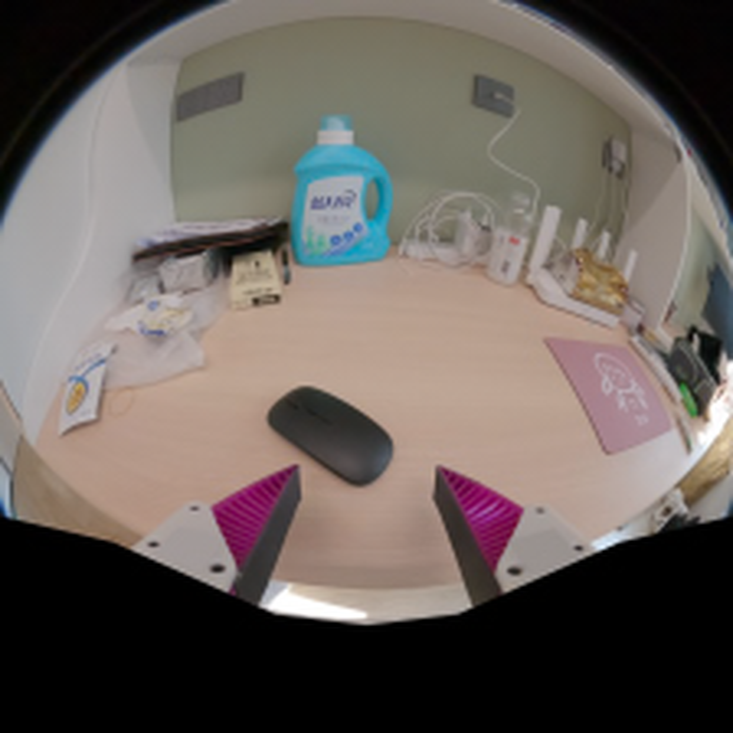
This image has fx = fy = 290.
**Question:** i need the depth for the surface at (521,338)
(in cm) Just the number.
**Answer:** 37

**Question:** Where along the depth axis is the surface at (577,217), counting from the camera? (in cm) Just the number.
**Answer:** 48

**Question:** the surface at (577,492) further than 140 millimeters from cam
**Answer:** yes

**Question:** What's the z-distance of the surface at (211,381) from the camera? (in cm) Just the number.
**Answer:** 28

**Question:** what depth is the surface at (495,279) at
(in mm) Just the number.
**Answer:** 489

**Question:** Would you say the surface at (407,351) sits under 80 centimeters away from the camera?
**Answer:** yes

